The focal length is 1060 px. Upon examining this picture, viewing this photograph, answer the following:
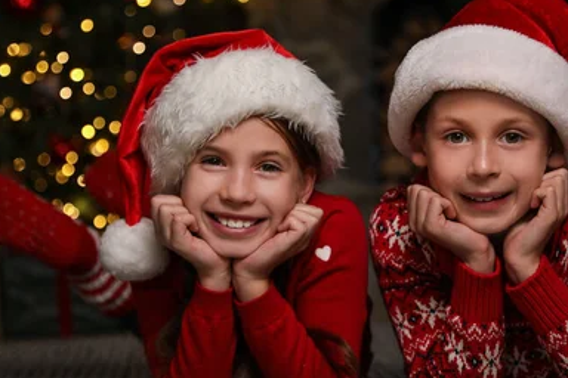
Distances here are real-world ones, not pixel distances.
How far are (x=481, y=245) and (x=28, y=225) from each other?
0.77m

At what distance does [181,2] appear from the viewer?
269 cm

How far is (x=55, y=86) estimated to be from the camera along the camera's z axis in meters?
2.53

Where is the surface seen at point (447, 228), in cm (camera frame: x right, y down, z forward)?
(15, 4, 99)

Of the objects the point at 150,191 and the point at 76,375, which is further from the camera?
the point at 76,375

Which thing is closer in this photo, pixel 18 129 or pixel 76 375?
pixel 76 375

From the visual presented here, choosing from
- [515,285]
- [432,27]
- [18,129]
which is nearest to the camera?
[515,285]

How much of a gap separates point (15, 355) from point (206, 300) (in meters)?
1.23

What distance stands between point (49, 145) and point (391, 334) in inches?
35.4

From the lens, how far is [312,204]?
1.13m

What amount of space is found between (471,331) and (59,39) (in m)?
1.73

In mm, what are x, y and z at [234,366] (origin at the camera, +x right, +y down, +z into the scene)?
(-51, 184, 1103)

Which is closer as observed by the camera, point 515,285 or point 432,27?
point 515,285

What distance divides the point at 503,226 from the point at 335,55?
278 cm

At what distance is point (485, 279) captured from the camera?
997 mm

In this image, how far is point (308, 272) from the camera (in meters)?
1.10

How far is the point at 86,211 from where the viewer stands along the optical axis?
2.53 meters

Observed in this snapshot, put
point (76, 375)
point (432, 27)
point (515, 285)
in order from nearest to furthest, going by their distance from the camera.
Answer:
point (515, 285)
point (76, 375)
point (432, 27)

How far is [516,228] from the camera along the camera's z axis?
1003 millimetres

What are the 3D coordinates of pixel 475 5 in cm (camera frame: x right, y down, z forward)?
(20, -19, 111)

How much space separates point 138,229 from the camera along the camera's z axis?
110 centimetres

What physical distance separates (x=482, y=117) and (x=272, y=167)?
0.71 feet

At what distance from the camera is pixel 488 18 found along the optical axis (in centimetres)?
109
